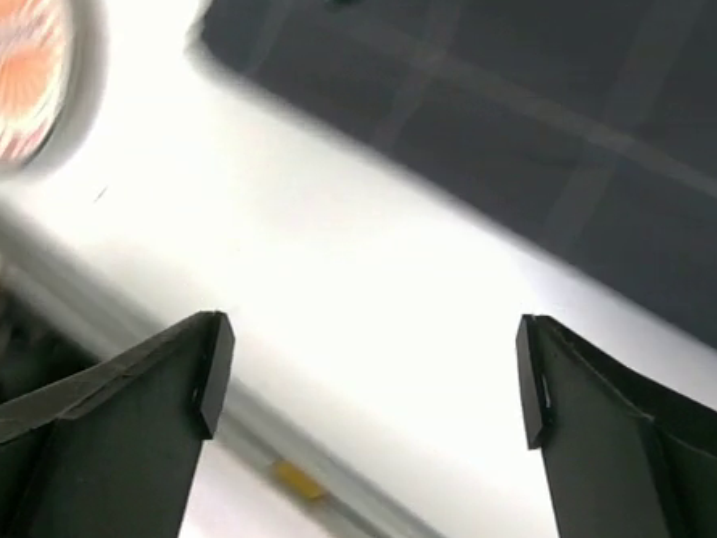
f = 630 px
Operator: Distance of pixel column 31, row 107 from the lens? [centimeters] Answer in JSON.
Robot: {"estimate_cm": 48.4}
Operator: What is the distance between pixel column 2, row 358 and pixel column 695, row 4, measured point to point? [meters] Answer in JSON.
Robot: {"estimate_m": 0.482}
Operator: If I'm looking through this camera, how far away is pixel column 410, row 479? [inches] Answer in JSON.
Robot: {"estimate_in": 14.3}
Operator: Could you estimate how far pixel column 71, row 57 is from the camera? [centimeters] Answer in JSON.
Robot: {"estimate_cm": 45.3}
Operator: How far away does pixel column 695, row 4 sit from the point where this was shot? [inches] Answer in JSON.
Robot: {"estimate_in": 9.6}
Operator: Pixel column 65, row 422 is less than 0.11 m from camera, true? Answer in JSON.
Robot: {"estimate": true}
